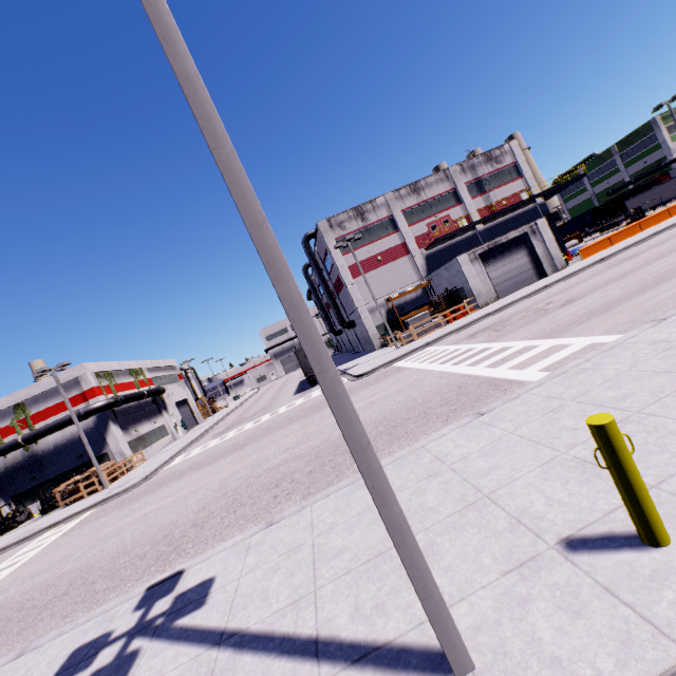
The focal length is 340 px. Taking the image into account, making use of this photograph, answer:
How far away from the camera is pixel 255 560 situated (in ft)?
19.0

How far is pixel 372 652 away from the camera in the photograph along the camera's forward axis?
3.21 metres

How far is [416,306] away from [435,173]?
15.1 meters

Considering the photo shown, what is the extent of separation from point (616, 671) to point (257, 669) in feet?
10.9

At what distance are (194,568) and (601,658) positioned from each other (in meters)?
6.53

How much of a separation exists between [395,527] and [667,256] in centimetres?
2145

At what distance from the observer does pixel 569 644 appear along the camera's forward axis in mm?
2555

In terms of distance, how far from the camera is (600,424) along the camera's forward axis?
2953 mm

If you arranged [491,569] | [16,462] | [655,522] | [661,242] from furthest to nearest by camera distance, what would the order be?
[16,462], [661,242], [491,569], [655,522]

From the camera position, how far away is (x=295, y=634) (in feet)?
12.6

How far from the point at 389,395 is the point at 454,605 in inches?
439

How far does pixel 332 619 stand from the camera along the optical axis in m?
3.81

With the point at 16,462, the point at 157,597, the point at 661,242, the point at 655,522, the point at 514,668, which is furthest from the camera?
the point at 16,462

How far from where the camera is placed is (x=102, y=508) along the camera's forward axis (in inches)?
758

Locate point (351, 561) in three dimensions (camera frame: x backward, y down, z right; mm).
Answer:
(-4629, 3059, 181)

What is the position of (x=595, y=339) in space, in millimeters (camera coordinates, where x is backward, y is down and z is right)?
(-9609, 45, 7312)

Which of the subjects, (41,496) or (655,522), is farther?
(41,496)

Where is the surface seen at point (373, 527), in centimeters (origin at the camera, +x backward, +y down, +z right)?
(-516, 289, 54)

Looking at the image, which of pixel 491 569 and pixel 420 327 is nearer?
pixel 491 569

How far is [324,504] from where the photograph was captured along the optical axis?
6645 millimetres

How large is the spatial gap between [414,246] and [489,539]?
3557 cm

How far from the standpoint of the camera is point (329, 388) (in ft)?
8.78
